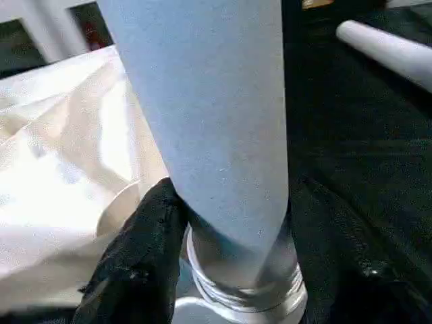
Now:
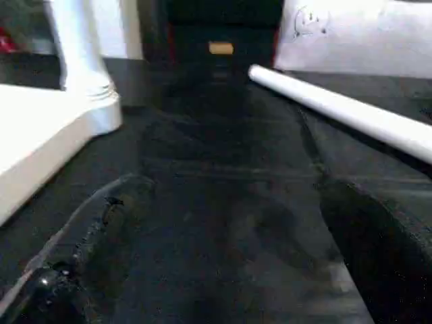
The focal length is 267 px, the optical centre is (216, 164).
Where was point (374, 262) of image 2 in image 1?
on the gripper
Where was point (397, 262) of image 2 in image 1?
on the gripper
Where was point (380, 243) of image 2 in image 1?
on the gripper
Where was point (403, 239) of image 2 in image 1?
on the gripper
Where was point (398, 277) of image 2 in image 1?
on the gripper
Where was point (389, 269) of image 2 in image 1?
on the gripper
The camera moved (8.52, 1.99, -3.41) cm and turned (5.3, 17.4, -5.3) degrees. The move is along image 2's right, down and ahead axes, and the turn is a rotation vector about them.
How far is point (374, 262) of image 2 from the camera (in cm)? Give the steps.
Match in image 1: it moves with the camera, so can't triangulate
Depth by eye ≈ 7.6 cm
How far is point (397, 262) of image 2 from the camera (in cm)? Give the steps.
Match in image 1: it moves with the camera, so can't triangulate
Depth by eye ≈ 6.8 cm
